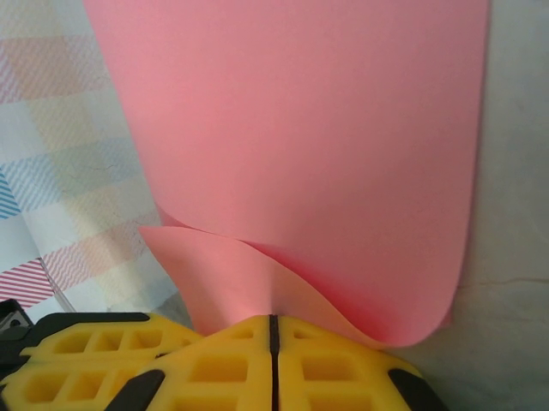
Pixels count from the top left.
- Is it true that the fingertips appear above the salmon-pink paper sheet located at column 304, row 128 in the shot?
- no
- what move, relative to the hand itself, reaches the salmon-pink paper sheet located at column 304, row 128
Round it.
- 0 centimeters right; 6 centimeters up; 1 centimeter back
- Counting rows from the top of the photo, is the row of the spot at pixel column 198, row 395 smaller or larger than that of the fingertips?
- larger
